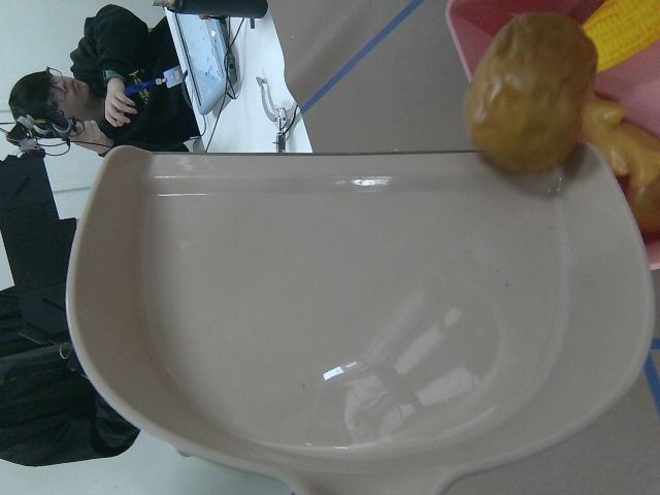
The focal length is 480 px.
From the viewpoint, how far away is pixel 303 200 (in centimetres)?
23.2

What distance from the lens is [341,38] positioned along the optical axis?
0.651m

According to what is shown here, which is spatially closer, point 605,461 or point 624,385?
point 624,385

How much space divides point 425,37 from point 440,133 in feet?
0.350

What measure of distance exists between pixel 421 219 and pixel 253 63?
96.1 centimetres

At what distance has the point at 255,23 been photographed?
1030 mm

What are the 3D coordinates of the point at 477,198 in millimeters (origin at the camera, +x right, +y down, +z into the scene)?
(73, -26, 237)

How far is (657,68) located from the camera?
0.354 m

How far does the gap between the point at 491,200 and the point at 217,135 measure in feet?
3.894

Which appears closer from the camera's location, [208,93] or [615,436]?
[615,436]

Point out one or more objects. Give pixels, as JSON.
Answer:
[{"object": "beige dustpan", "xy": [340, 308]}]

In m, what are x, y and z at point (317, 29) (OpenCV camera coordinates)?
(-0.019, -0.319, 0.692)

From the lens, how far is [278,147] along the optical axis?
1021 mm

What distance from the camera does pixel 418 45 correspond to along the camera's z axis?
54.5cm

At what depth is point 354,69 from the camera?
0.643 meters

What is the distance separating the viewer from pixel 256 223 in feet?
0.748

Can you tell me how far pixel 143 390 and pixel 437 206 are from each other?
15.3 cm

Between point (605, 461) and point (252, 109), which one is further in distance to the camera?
point (252, 109)
